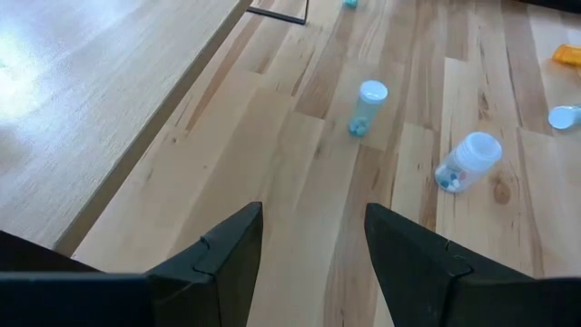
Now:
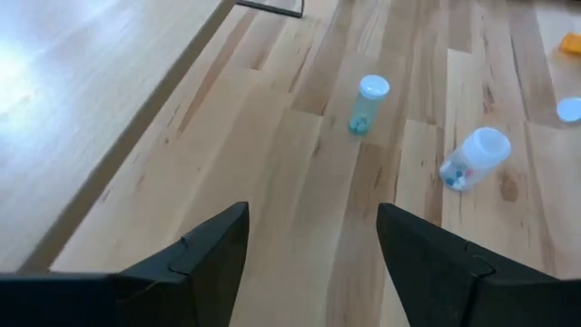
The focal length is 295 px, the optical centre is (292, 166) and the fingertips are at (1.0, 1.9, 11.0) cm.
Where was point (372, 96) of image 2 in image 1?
[372, 101]
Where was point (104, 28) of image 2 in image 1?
[126, 33]
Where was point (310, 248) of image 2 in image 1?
[309, 245]
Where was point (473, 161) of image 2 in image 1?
[466, 164]
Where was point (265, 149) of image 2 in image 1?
[269, 150]
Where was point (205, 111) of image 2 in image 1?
[212, 111]
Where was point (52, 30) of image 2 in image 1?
[76, 34]
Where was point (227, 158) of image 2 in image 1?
[233, 158]
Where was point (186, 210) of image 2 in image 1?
[192, 207]
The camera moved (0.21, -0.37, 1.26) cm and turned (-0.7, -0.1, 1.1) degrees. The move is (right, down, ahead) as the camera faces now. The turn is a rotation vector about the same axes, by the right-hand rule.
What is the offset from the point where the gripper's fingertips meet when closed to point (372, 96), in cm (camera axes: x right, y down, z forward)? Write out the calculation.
In image 1: (372, 101)
Lens distortion: small
With the camera's turn undone = (372, 101) rotated by (0.7, 0.1, -1.1) degrees = (371, 96)
Parallax in x = 371 - 372 = -1 px, too small to triangulate
Estimated depth ~ 26.4 cm
Right of the camera = (x - centre x) * depth / focal length = (372 - 292) * 26.4 / 295 = 7.2 cm
Down from the camera = (y - centre y) * depth / focal length = (96 - 166) * 26.4 / 295 = -6.3 cm
From the fingertips = (right, down, depth) - fingertips = (7.2, -6.3, 26.4) - (1.0, 1.9, 11.0) = (6.2, -8.2, 15.4) cm
Would closing now pinch that exact spot? no
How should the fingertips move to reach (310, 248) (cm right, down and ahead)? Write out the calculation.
In image 1: (309, 245)
Lens distortion: small
With the camera's turn undone = (309, 245) rotated by (0.7, 0.1, -1.1) degrees = (311, 241)
Parallax in y = 241 - 248 = -7 px, too small to triangulate
Estimated depth ~ 25.0 cm
Right of the camera = (x - centre x) * depth / focal length = (310 - 292) * 25.0 / 295 = 1.5 cm
Down from the camera = (y - centre y) * depth / focal length = (248 - 166) * 25.0 / 295 = 6.9 cm
From the fingertips = (right, down, depth) - fingertips = (1.5, 6.9, 25.0) - (1.0, 1.9, 11.0) = (0.5, 5.0, 14.0) cm
Would closing now pinch that exact spot? no
